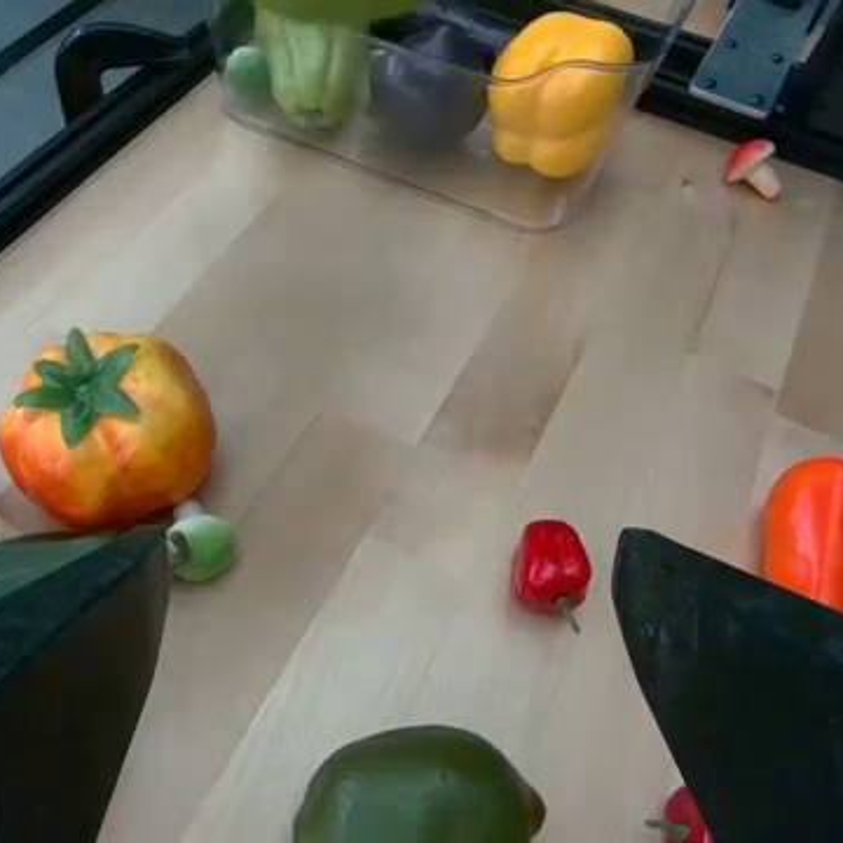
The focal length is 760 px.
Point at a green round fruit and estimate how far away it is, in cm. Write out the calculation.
Pixel: (422, 787)
Opposite edges: (310, 784), (528, 784)
Apparent size = 528 - 310 = 218 px
Physical size ≈ 6.7 cm
Depth = focal length · physical size / apparent size = 760 · 6.7 / 218 = 23.4 cm
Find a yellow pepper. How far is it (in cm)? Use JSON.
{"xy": [558, 59], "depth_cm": 39.9}
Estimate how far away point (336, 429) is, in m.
0.346
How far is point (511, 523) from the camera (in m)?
0.323
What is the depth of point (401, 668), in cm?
28.8
